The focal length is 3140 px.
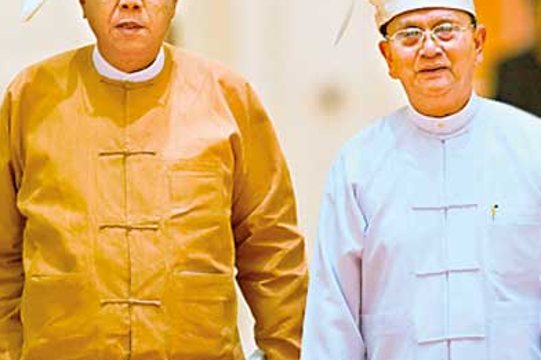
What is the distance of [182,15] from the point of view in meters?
18.1

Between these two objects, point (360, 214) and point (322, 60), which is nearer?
point (360, 214)

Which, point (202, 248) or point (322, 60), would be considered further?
point (322, 60)

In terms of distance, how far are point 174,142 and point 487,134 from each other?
75 cm

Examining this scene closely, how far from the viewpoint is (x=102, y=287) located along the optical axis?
7.12 m

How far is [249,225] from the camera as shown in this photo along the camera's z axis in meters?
7.48

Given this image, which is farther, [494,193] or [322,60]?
[322,60]

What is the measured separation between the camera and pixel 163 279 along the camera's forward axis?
713cm

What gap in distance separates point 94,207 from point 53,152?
17 centimetres

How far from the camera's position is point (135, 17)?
23.4 feet

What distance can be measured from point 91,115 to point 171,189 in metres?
0.26

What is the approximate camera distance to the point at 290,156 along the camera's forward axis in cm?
1784

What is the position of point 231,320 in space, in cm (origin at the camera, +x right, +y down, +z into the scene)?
(-9, 33, 737)

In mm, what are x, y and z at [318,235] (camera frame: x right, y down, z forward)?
(107, 125, 7093)

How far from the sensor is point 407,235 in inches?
270

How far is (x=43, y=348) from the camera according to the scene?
7.18 metres

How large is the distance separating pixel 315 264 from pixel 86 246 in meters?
0.53

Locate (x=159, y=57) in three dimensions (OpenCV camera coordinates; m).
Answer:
(-0.26, -0.29, 7.32)

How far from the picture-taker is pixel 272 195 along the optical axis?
7.48 metres

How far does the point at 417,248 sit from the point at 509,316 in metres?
0.25

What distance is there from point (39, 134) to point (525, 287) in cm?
119
